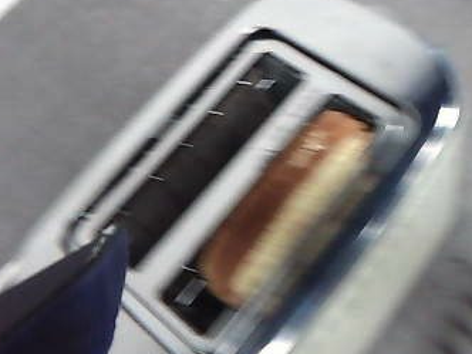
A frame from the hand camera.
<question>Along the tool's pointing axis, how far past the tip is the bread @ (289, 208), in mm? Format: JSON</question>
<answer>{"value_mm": 137}</answer>
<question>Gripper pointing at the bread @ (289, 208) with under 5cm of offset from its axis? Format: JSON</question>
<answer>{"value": false}</answer>
